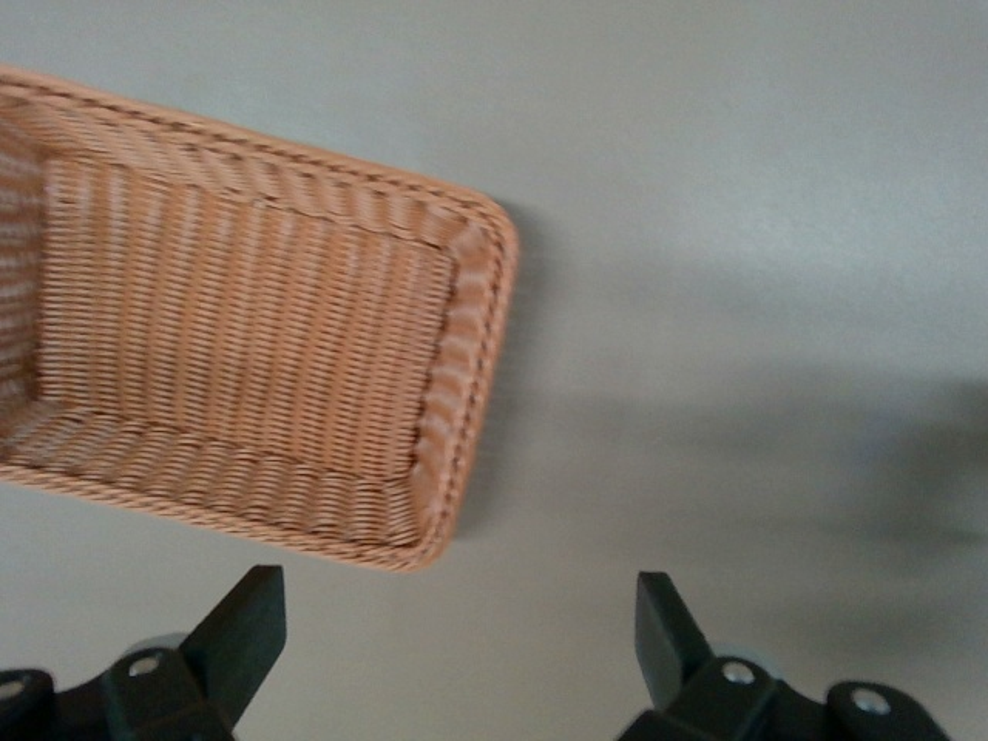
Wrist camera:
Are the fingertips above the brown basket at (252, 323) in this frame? No.
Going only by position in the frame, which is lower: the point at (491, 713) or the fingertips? The point at (491, 713) is lower in the frame.
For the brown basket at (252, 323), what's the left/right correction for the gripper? Roughly 16.1 cm left for the brown basket at (252, 323).
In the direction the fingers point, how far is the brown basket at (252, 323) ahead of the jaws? Approximately 25.7 cm.
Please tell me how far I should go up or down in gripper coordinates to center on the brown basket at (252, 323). The up/down offset of the brown basket at (252, 323) from the tool axis, in the gripper frame, is 7.7 cm up.
